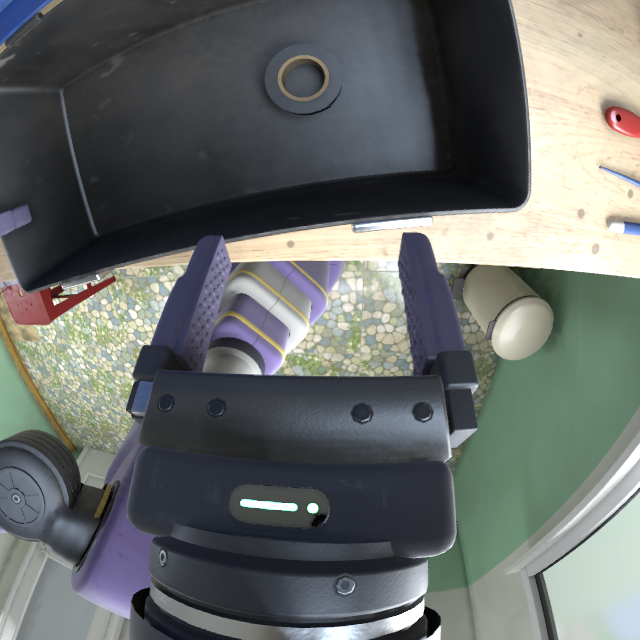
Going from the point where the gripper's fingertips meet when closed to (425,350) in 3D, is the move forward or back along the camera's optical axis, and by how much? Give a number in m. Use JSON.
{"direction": "back", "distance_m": 0.040}

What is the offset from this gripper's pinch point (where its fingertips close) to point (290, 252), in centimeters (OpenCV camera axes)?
(-2.5, -3.7, 18.7)

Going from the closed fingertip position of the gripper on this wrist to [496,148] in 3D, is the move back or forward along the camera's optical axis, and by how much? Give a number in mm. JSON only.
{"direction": "forward", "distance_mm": 49}

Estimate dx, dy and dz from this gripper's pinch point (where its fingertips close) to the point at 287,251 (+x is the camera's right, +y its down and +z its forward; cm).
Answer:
(-2.8, -3.8, 18.6)

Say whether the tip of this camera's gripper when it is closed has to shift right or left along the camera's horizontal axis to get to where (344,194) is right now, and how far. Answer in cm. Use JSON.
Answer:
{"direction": "right", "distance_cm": 2.1}

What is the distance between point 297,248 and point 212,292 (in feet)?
0.677

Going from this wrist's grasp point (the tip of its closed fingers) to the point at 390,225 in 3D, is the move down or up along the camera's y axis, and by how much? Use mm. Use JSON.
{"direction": "up", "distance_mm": 23}

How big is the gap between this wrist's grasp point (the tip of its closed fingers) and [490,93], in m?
0.168

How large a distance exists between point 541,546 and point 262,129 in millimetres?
1268

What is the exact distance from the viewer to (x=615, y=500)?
508 millimetres

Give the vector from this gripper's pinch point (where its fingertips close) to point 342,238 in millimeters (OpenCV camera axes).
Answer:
(24, -48, 177)

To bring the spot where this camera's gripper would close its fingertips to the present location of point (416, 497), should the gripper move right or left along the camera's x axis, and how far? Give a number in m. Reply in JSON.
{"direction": "right", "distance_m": 0.021}

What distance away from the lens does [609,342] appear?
27.57 inches

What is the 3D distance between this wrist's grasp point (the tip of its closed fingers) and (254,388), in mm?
72

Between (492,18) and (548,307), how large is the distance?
1032 millimetres

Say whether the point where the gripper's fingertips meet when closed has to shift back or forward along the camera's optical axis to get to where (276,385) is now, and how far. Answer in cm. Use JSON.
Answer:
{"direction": "back", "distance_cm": 5.6}

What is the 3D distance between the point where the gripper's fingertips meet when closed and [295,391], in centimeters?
7.2

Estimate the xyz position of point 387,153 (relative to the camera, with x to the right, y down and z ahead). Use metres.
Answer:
(0.059, -0.145, 0.257)

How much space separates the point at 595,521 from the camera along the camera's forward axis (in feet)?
1.831

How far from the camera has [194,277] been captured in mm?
108
